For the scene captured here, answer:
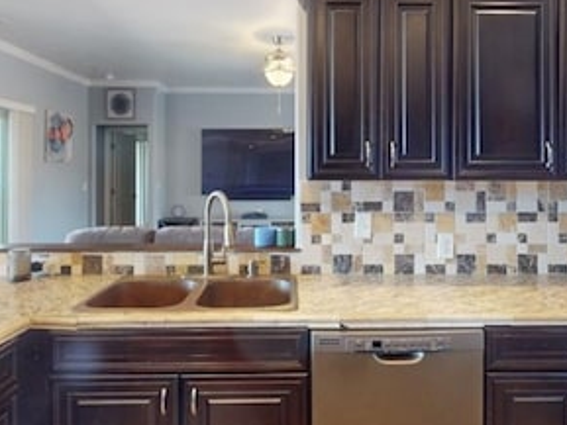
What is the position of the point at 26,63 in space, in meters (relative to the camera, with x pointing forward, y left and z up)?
(6.81, 2.70, 1.57)

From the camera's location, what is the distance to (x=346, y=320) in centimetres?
222

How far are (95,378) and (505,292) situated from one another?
1640 mm

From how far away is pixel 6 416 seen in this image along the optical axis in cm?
209

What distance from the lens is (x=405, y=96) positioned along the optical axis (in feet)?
8.66

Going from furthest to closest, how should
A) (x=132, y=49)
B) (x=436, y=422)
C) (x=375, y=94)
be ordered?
(x=132, y=49) → (x=375, y=94) → (x=436, y=422)

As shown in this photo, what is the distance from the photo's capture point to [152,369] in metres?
2.25

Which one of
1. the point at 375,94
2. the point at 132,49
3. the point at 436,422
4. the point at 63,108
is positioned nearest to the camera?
the point at 436,422

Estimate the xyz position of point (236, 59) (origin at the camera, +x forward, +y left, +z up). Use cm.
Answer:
(699, 51, 166)

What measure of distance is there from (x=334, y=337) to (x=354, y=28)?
1269 mm

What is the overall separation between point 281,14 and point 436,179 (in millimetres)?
3002

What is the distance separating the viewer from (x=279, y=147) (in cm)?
894

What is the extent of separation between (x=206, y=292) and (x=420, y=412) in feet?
3.63

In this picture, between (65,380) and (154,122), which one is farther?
(154,122)

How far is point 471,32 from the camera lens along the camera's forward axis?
2.63 metres

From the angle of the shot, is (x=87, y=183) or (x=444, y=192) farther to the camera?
(x=87, y=183)

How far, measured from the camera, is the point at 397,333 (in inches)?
86.9

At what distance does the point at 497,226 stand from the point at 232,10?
9.78 feet

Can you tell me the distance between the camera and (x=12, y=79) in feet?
21.4

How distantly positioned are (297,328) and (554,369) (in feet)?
3.04

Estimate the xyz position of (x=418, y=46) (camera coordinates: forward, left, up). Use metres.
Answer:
(2.64, -0.56, 0.69)

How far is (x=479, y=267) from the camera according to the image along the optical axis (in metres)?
3.01

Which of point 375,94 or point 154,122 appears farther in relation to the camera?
point 154,122
